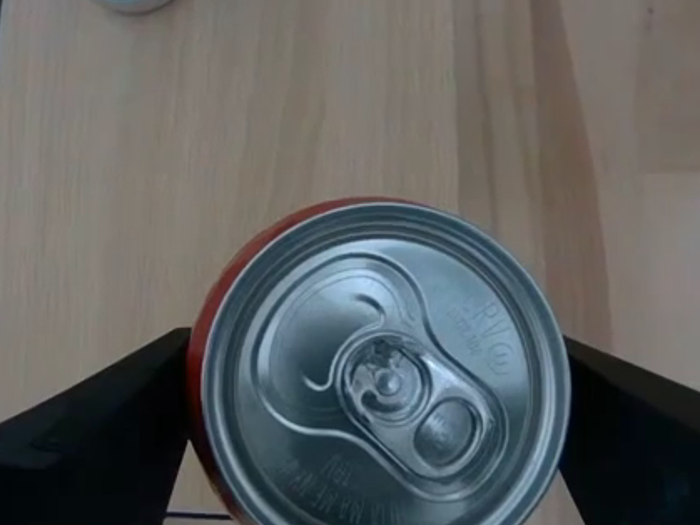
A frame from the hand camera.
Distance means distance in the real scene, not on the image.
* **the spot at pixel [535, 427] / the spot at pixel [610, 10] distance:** 0.261 m
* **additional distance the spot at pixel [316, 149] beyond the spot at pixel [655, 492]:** 0.140 m
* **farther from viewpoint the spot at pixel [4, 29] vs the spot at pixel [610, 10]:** the spot at pixel [610, 10]
